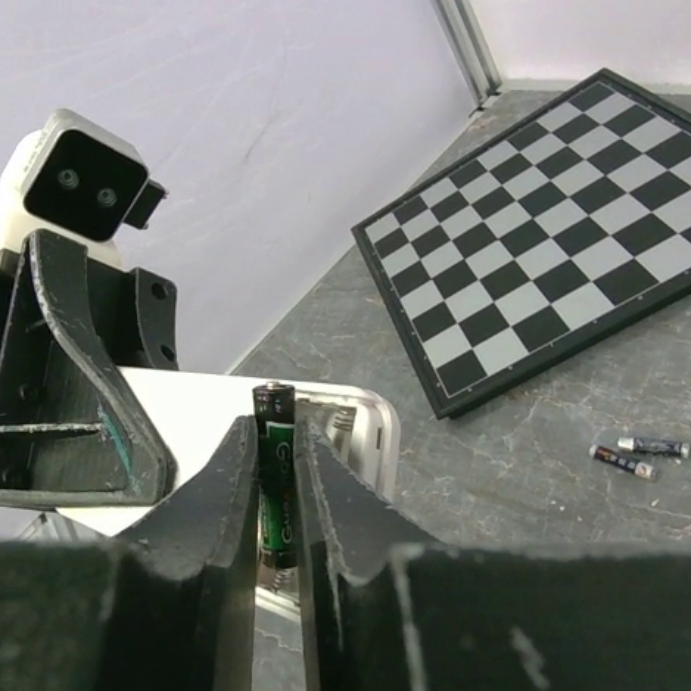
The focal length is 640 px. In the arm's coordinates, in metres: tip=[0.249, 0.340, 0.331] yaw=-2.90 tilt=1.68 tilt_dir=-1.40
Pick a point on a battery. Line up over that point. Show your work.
Battery: at (276, 394)
Going straight down, the gripper lands at: (277, 427)
Error right in the picture: about 0.005 m
Error up in the picture: about 0.002 m
Picture right, in the arm's axes = (cos(yaw), sin(yaw)) = (cos(-2.90), sin(-2.90)) = (-0.971, -0.239)
Picture up, in the arm's axes = (-sin(yaw), cos(yaw)) = (0.239, -0.971)
Move = error right * picture right + error up * picture up = 0.005 * (-0.971, -0.239) + 0.002 * (0.239, -0.971) = (-0.004, -0.003) m
Goal = tip + move = (0.249, 0.340) + (-0.004, -0.003) = (0.245, 0.337) m
Distance to move = sqrt((-0.004)^2 + (-0.003)^2) = 0.005 m
Lined up already (within 0.02 m)? 0.005 < 0.02, so yes
